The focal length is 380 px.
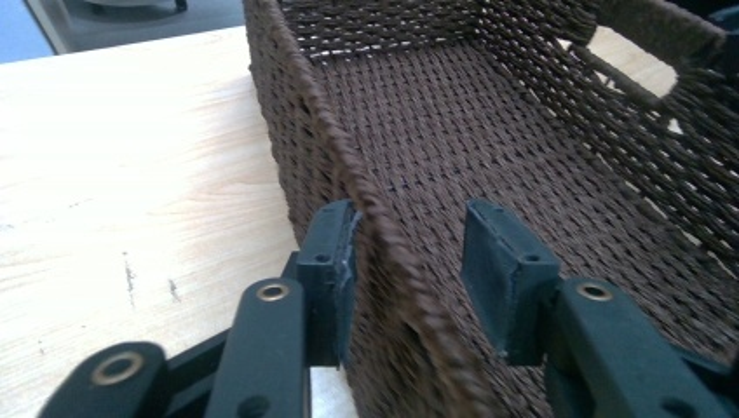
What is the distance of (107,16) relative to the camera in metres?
1.571

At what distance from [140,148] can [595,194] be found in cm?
34.4

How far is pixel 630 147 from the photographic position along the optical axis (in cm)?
27.7

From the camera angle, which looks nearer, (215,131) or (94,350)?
(94,350)

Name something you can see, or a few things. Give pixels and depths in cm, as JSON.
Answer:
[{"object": "basket", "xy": [487, 112], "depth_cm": 33.6}]

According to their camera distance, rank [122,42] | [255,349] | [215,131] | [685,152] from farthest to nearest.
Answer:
[122,42] → [215,131] → [685,152] → [255,349]

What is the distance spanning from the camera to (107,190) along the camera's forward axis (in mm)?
259

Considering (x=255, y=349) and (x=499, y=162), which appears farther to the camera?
(x=499, y=162)

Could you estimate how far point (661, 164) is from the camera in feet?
0.851

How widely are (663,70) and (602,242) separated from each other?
0.348m

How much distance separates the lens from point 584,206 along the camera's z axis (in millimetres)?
271

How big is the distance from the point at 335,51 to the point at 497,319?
343 mm

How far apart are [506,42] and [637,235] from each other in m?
0.221

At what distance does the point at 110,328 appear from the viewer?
0.199 m

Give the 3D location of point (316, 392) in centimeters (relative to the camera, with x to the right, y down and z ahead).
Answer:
(-2.7, 9.1, 18.7)

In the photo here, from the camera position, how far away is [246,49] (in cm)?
40.2

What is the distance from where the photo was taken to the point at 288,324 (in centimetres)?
6.2

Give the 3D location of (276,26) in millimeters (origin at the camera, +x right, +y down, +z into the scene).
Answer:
(-49, -96, 198)
